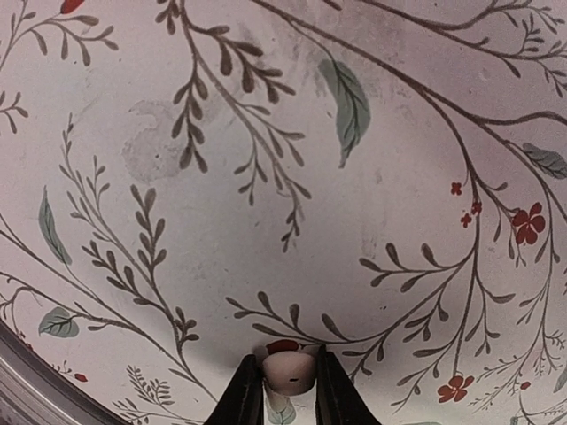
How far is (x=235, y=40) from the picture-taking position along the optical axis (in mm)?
67

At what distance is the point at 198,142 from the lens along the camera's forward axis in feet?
0.246

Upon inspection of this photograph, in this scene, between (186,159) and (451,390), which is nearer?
(186,159)

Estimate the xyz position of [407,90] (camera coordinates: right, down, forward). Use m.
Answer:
(0.031, -0.031, 0.069)

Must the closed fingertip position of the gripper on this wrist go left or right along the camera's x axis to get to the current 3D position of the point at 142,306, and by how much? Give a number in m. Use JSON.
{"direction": "left", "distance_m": 0.049}

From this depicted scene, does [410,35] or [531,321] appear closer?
[410,35]

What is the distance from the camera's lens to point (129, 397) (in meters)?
0.106

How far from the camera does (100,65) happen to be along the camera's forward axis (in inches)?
2.74

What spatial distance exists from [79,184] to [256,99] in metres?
0.061

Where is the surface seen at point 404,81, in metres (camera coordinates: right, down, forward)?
(0.031, -0.033, 0.068)

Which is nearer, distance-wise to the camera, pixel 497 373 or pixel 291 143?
pixel 291 143

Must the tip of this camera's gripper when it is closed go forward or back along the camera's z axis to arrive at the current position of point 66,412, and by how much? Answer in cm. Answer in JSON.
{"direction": "forward", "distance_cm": 2.7}

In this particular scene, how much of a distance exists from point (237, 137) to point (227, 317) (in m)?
0.054

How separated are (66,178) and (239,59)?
6.6cm

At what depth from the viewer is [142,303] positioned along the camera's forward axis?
90 millimetres

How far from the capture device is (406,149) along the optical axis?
73mm

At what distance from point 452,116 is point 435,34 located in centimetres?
2.3

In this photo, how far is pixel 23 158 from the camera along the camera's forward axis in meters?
0.078

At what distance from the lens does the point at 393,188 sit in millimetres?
76

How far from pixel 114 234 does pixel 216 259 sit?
0.034 m

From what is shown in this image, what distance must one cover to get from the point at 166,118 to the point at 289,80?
0.110ft

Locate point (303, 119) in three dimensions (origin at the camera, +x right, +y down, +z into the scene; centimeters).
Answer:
(0.5, -2.3, 7.2)

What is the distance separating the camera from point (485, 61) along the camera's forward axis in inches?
2.53

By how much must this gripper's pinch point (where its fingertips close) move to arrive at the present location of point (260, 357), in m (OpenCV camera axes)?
(-0.009, -0.003, 0.000)

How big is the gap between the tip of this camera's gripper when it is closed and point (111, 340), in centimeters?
6.9
